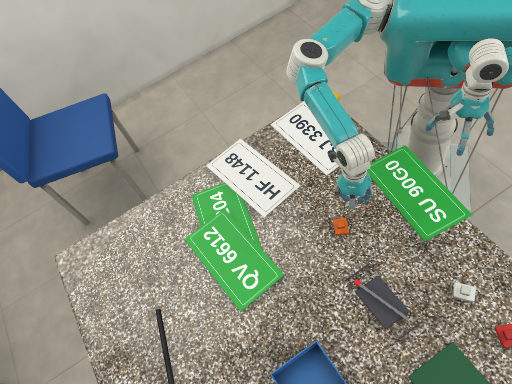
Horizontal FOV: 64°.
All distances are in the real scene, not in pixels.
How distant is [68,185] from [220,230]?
1637 mm

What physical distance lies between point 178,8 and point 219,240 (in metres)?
1.912

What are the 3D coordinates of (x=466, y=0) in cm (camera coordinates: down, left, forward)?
(-50.9, -55.9, 108.2)

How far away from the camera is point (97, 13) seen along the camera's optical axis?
7.683ft

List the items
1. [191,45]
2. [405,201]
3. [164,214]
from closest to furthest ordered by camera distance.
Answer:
[405,201]
[164,214]
[191,45]

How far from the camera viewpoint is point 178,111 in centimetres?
267.3

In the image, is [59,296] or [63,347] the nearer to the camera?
[63,347]

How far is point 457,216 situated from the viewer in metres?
1.150

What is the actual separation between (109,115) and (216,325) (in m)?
1.376

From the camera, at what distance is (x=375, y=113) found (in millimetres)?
2364

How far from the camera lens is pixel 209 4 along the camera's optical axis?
8.791 feet

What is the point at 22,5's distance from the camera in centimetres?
211.6

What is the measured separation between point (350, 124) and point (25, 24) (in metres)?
2.045

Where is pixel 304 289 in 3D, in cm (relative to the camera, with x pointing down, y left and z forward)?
(26.9, -13.4, 112.6)

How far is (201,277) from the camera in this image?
120.1 centimetres

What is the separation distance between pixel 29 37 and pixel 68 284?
1.630 metres

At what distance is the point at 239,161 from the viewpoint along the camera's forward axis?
1392 millimetres

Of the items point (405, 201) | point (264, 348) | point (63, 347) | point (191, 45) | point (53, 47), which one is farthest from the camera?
point (191, 45)

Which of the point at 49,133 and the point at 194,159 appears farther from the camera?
the point at 194,159

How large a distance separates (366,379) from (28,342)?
5.773 ft

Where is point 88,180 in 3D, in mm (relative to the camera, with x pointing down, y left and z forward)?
(-71, 1029, 2503)

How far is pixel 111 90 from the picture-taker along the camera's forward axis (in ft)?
8.937
